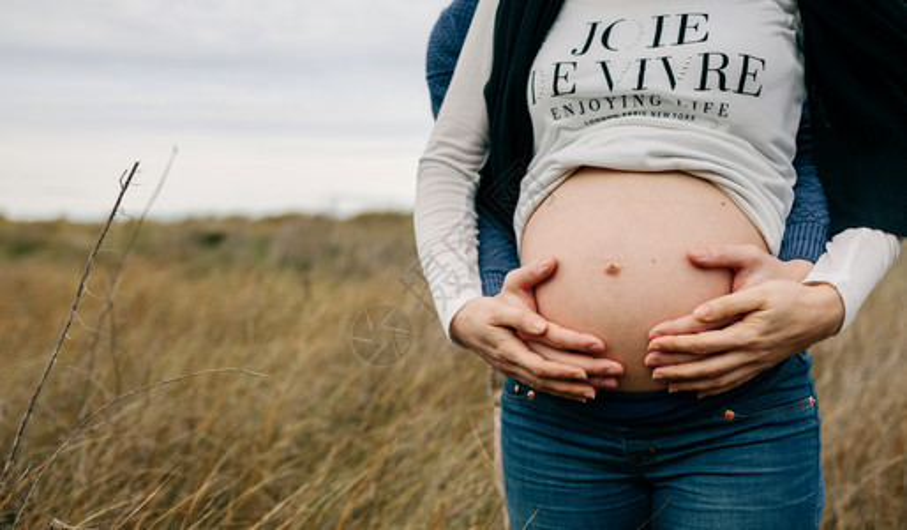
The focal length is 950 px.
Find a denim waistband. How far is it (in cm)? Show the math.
Position in the image: (685, 401)
Edge pixels: (544, 398), (809, 370)
Size in the image = √((809 − 544)² + (398 − 370)²) = 266 px
Actual size ≈ 29.7 cm
Distance from the camera = focal length × actual size ÷ size in the image = 950 × 29.7 ÷ 266 = 106.1 cm
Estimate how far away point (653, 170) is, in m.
1.09
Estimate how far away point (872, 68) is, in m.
1.10
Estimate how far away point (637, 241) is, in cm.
109.1
